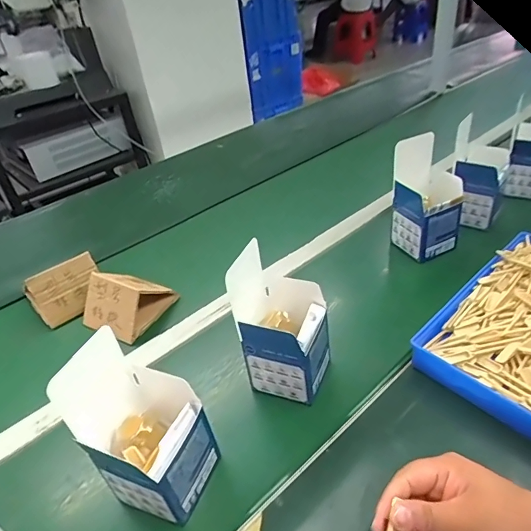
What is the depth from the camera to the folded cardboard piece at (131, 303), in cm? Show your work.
Edge pixels: (90, 274), (176, 301)
Real size parallel to the image plane ~ 13.8 cm
Size in pixels = sqrt((176 - 90)**2 + (301 - 274)**2) = 90 px
Focal length ~ 430 px
Distance from the camera = focal length * real size / size in pixels = 430 * 13.8 / 90 = 65.9 cm
